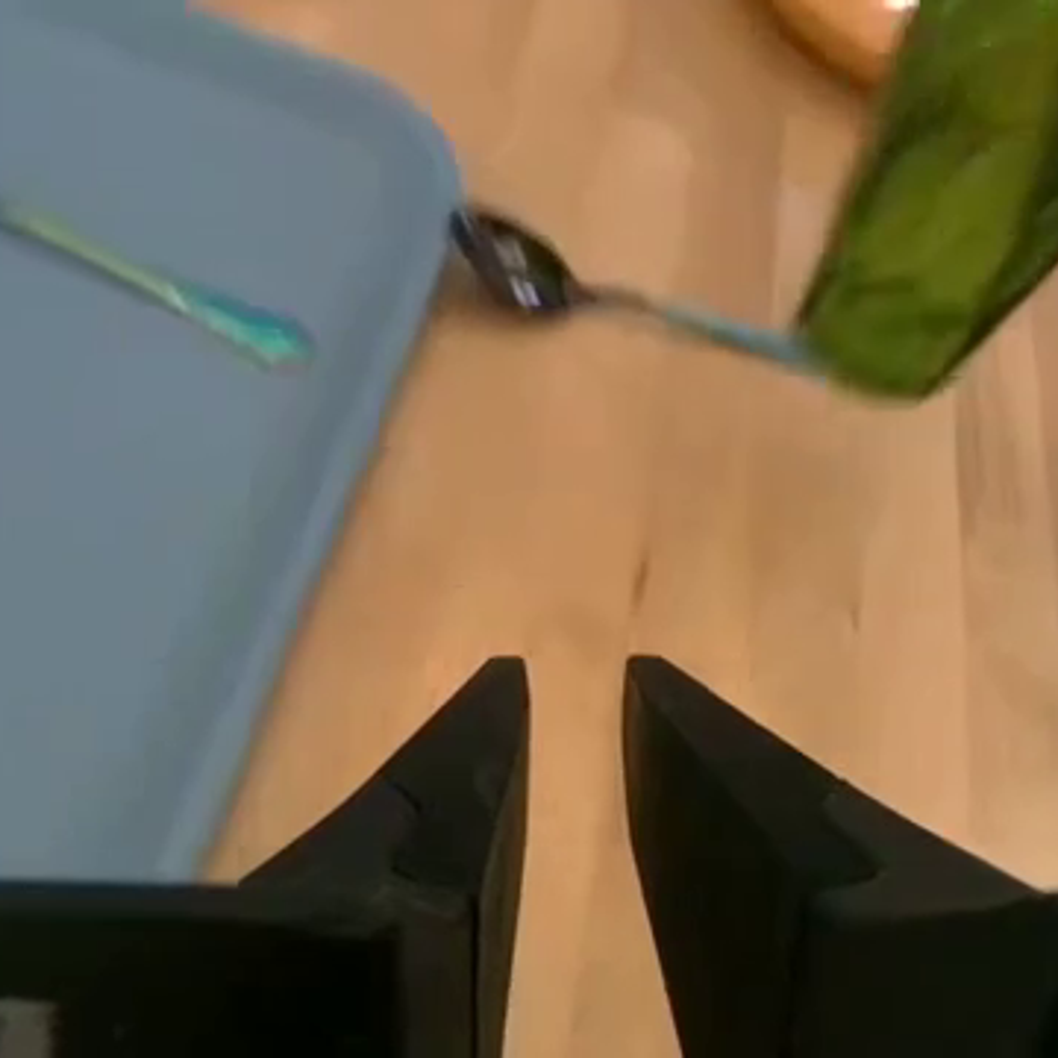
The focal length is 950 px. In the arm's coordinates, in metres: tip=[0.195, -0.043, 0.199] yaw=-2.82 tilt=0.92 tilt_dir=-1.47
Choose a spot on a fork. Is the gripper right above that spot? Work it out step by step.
Fork: at (33, 218)
Spot straight below the gripper: (321, 945)
Gap right in the picture ≈ -0.136 m
Gap up in the picture ≈ 0.253 m
Picture right, in the arm's axes = (cos(yaw), sin(yaw)) = (cos(-2.82), sin(-2.82)) = (-0.949, -0.316)
Picture up, in the arm's axes = (-sin(yaw), cos(yaw)) = (0.316, -0.949)
Move = gap right · picture right + gap up · picture up = -0.136 · (-0.949, -0.316) + 0.253 · (0.316, -0.949) = (0.209, -0.197) m
New position = tip + move = (0.195, -0.043) + (0.209, -0.197) = (0.404, -0.240) m
Length of the move = √(0.209² + (-0.197)²) = 0.287 m
Lined up (within 0.02 m)? 0.287 ≥ 0.02, so no
